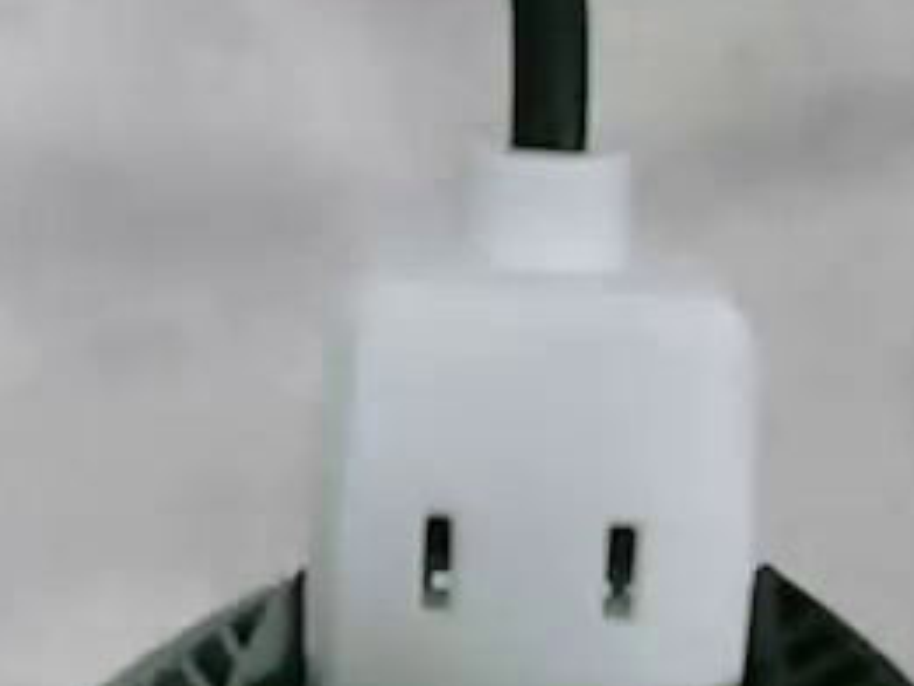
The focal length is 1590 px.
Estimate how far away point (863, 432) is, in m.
0.160
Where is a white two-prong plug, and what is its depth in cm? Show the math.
Pixel: (530, 565)
Opposite edges: (316, 535), (752, 572)
Span in the image = sqrt((752 - 316)^2 + (572 - 535)^2) = 438 px
True span: about 2.9 cm
Distance from the camera = focal length * true span / span in the image = 1590 * 2.9 / 438 = 10.5 cm
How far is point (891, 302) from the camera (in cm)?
15.2
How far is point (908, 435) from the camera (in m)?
0.161
